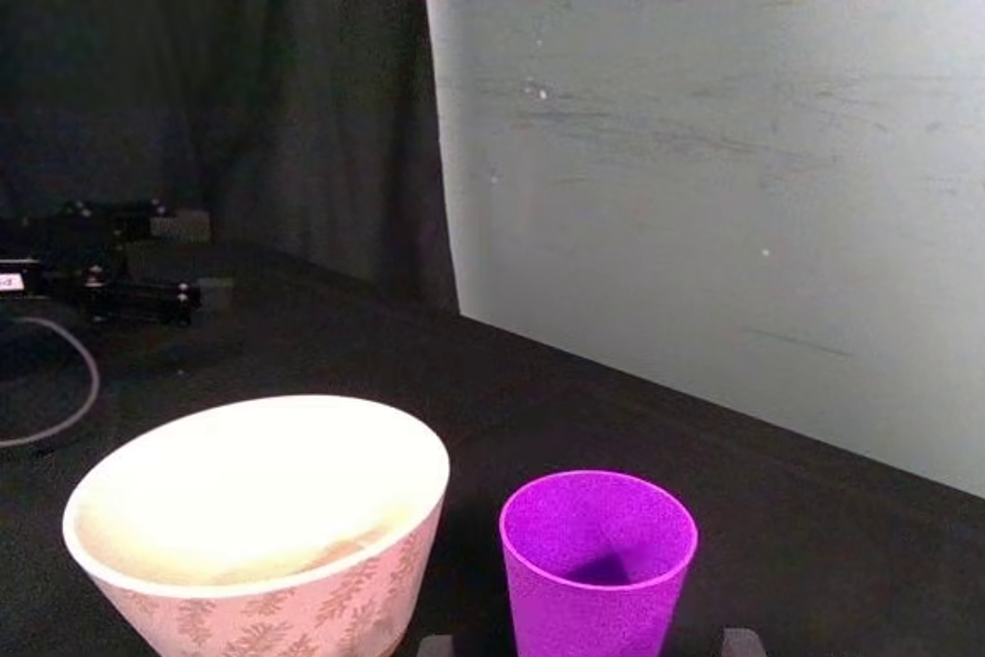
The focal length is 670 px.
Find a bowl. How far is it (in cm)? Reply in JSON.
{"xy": [258, 533], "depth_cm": 30.4}
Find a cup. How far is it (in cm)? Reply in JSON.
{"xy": [598, 544], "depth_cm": 25.5}
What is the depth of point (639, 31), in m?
0.723
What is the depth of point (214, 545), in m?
0.291
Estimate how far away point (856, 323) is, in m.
0.680
